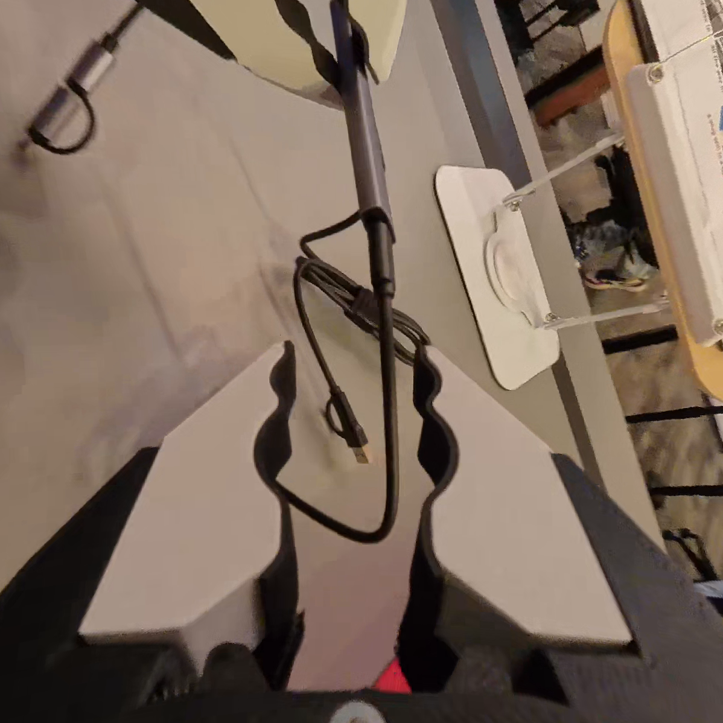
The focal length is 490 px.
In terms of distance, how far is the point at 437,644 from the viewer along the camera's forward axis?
0.956 feet

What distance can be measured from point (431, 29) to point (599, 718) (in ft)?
2.023

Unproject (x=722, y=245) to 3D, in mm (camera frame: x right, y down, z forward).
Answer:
(277, -86, 386)

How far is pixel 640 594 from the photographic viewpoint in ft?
0.217

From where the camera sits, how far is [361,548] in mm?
309

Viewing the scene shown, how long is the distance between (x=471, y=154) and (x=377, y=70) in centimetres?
37.9

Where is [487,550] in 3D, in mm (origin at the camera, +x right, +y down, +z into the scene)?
(19, 29, 72)

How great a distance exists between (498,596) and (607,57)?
0.447 meters

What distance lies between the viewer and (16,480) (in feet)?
0.624

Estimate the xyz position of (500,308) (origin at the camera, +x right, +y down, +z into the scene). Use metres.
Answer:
(0.142, -0.051, 0.505)

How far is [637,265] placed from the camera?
248.8 cm

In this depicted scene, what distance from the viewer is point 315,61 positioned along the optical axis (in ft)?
0.594

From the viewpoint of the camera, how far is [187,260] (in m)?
0.270

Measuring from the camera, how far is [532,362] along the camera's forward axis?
0.529 m

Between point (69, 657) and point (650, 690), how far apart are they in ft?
0.229

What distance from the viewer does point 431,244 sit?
0.447m
